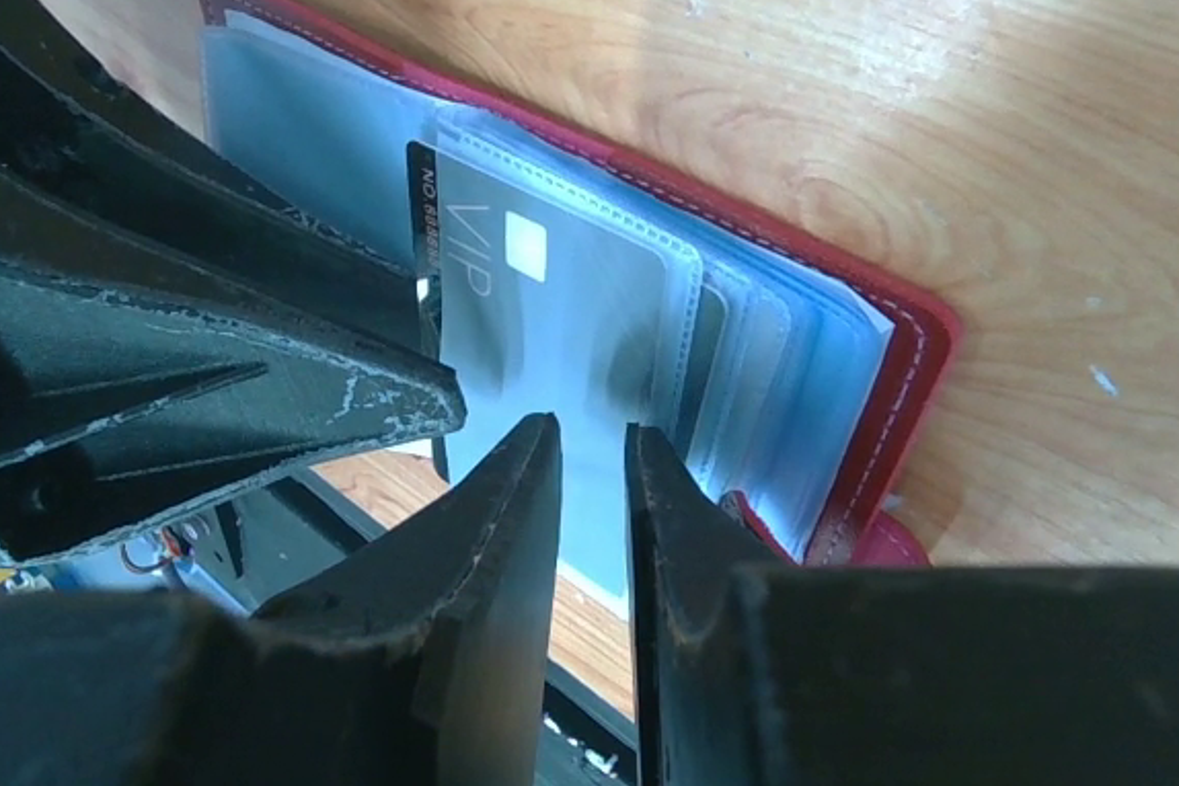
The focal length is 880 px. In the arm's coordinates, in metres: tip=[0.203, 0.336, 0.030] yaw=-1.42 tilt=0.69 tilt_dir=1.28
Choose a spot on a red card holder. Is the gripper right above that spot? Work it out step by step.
Red card holder: pixel (927, 329)
Going straight down, the gripper lands at: (615, 414)
Gap right in the picture ~ 0.047 m
Gap up in the picture ~ 0.033 m
Picture right, in the arm's axes = (cos(yaw), sin(yaw)) = (cos(-1.42), sin(-1.42)) = (0.150, -0.989)
Picture up, in the arm's axes = (-sin(yaw), cos(yaw)) = (0.989, 0.150)
Move = gap right * picture right + gap up * picture up = 0.047 * (0.150, -0.989) + 0.033 * (0.989, 0.150) = (0.040, -0.042) m
Target = tip + move = (0.203, 0.336) + (0.040, -0.042) = (0.243, 0.294) m
Length of the move = sqrt(0.040**2 + (-0.042)**2) = 0.058 m
Lined up (within 0.02 m)? 0.058 >= 0.02, so no
